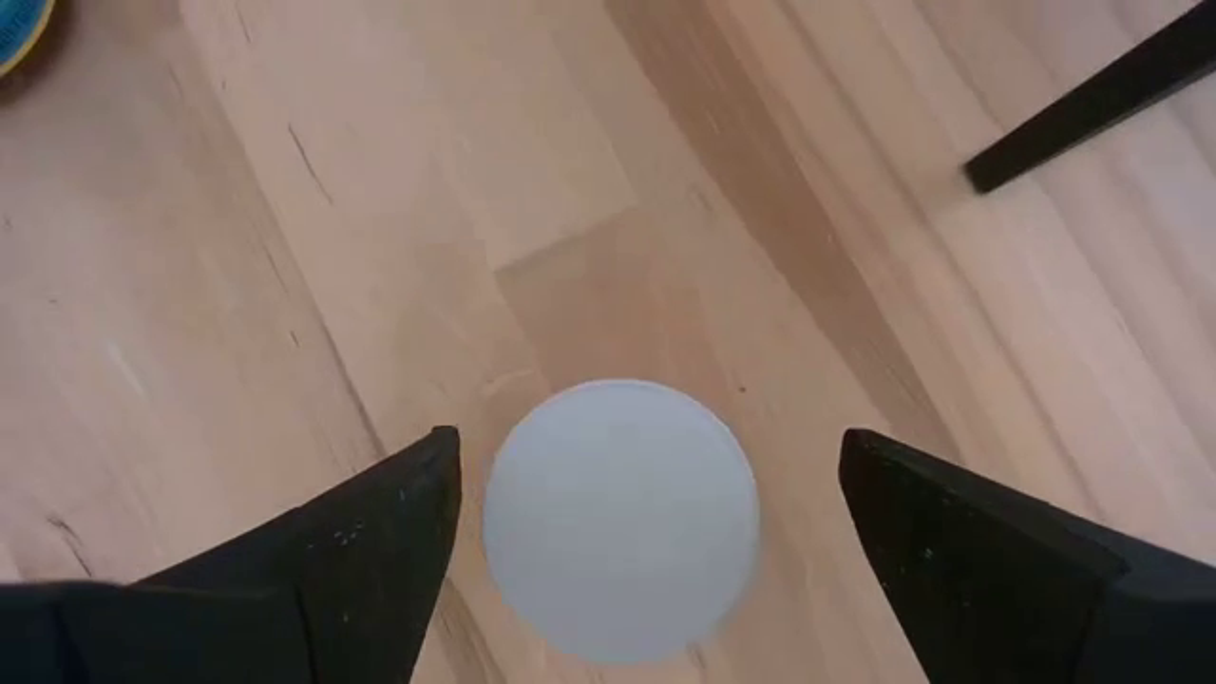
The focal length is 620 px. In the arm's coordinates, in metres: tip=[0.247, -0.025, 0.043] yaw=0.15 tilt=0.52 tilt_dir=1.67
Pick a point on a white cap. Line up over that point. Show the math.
White cap: at (622, 517)
Spot straight below the gripper: (664, 449)
Error right in the picture ≈ -0.007 m
Error up in the picture ≈ -0.012 m
Picture right, in the arm's axes = (cos(yaw), sin(yaw)) = (cos(0.15), sin(0.15)) = (0.989, 0.149)
Picture up, in the arm's axes = (-sin(yaw), cos(yaw)) = (-0.149, 0.989)
Move = error right · picture right + error up · picture up = -0.007 · (0.989, 0.149) + (-0.012) · (-0.149, 0.989) = (-0.005, -0.013) m
New position = tip + move = (0.247, -0.025) + (-0.005, -0.013) = (0.242, -0.038) m
Distance to move = √((-0.005)² + (-0.013)²) = 0.014 m
Lined up to begin with (within 0.02 m)? 0.014 < 0.02, so yes
